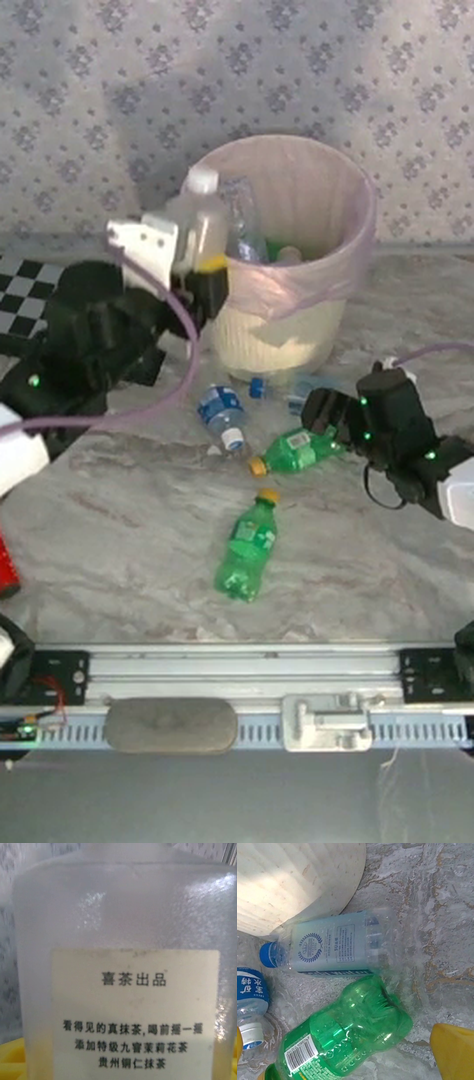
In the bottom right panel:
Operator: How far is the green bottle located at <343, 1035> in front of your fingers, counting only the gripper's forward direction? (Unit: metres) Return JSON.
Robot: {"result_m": 0.040}
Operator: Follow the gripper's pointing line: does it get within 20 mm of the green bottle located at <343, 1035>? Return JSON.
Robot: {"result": false}
